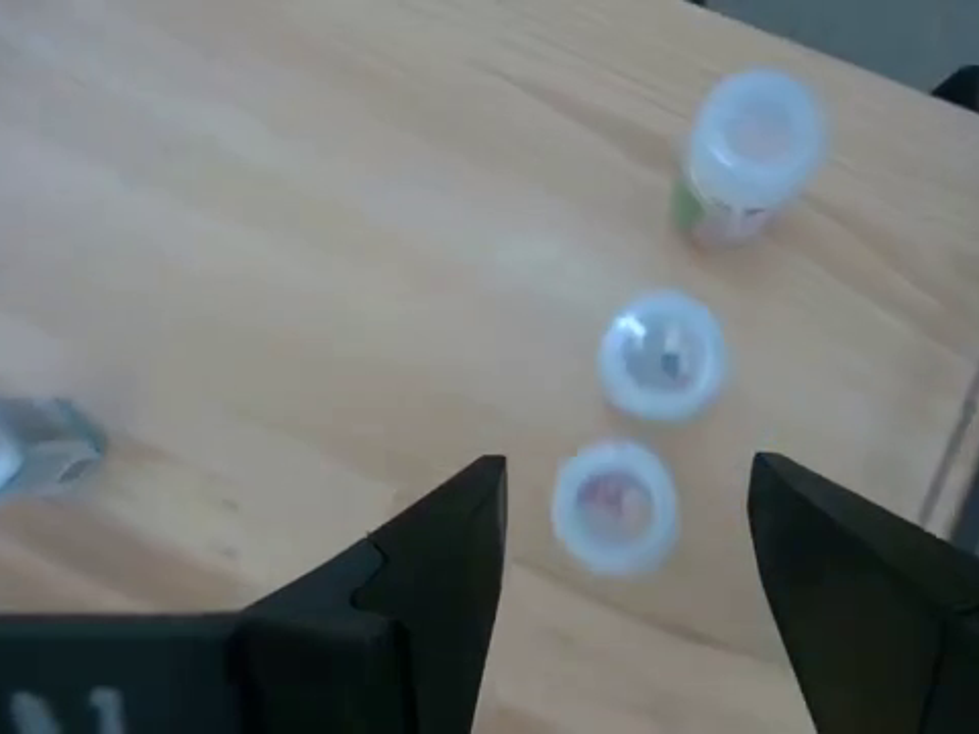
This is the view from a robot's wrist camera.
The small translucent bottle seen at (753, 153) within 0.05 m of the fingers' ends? No
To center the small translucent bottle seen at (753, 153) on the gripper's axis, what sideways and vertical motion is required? 0.036 m to the right and 0.048 m up
